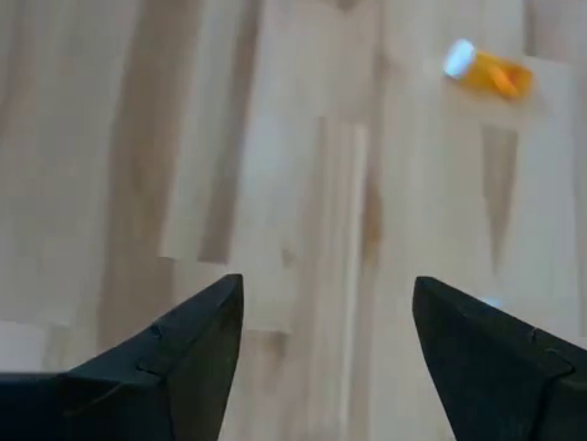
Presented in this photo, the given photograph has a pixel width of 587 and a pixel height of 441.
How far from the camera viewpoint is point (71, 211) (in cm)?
24.9

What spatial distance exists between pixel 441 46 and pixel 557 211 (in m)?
0.156

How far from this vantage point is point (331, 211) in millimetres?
277

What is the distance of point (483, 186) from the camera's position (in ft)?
0.985

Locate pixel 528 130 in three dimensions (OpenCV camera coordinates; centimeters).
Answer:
(18.6, -7.1, 31.6)

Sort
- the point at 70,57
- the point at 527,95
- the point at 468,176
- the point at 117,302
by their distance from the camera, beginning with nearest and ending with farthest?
the point at 117,302
the point at 70,57
the point at 468,176
the point at 527,95

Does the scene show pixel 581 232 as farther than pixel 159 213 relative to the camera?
Yes

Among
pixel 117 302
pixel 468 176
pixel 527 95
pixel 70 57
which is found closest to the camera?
pixel 117 302

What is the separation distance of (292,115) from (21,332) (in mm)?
214

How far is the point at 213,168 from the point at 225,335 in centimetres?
19.7

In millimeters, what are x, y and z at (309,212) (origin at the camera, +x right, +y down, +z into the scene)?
(11, -5, 274)

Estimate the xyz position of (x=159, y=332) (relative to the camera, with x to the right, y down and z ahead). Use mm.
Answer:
(-23, 20, 71)

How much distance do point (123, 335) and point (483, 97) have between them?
309 mm

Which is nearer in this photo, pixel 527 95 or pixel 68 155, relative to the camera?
pixel 68 155

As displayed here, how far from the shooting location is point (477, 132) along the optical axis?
30.9 centimetres

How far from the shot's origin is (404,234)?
28.2cm

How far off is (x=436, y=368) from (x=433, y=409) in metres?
0.200

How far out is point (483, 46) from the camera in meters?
0.325

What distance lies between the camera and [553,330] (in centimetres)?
28.7

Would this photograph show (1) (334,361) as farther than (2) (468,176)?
No

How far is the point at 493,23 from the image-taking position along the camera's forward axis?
0.332 m

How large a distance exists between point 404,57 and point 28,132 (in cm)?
26.7

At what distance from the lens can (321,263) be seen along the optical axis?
268mm
